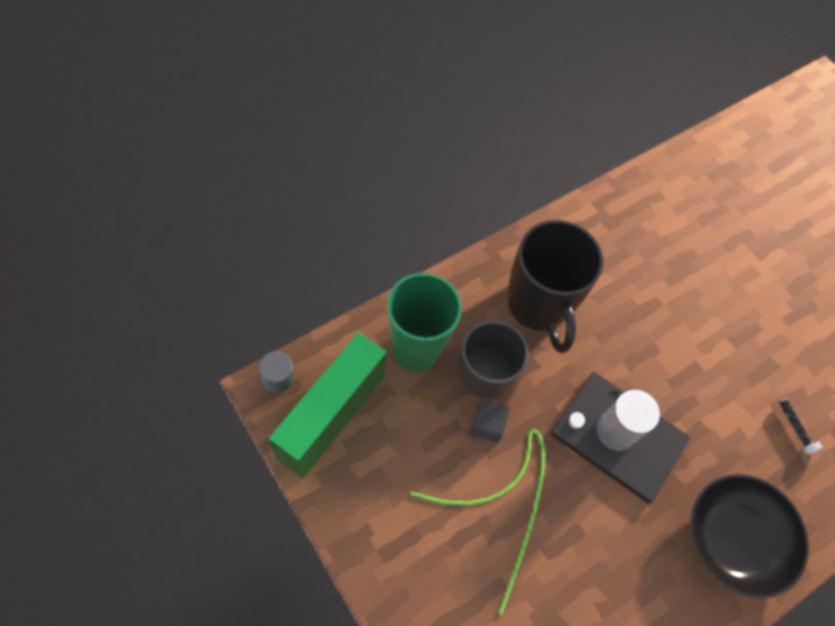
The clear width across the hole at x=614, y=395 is 1.2cm.
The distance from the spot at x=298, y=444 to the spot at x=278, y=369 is 10.4cm.
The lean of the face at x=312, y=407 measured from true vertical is 90 degrees.
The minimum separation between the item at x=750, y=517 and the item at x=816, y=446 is 6.6cm.
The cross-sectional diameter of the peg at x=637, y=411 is 4.3cm.
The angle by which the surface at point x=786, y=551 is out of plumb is 43 degrees.
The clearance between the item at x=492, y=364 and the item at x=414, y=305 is 1.5cm.
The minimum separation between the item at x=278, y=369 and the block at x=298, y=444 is 3.7cm.
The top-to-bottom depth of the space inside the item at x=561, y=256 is 10.6cm.
